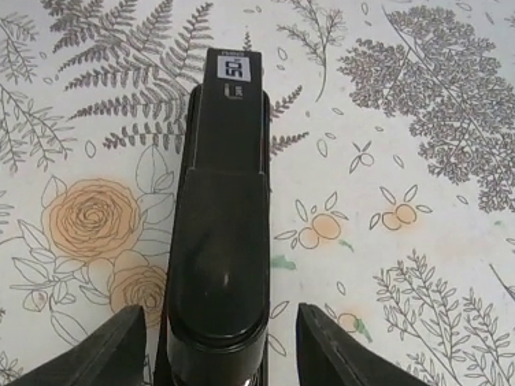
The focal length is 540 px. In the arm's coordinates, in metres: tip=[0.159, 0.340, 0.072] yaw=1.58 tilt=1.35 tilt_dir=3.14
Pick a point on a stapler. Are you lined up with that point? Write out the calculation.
Stapler: pixel (222, 244)
Spot straight below the gripper: (220, 317)
Error right in the picture ≈ 0.000 m
Error up in the picture ≈ 0.018 m
Picture right, in the arm's axes = (cos(yaw), sin(yaw)) = (cos(1.58), sin(1.58)) = (-0.009, 1.000)
Picture up, in the arm's axes = (-sin(yaw), cos(yaw)) = (-1.000, -0.009)
Move = error right × picture right + error up × picture up = 0.000 × (-0.009, 1.000) + 0.018 × (-1.000, -0.009) = (-0.018, 0.000) m
Goal = tip + move = (0.159, 0.340) + (-0.018, 0.000) = (0.141, 0.340) m
Length of the move = √((-0.018)² + 0.000²) = 0.018 m
Lined up (within 0.02 m)? 0.018 < 0.02, so yes
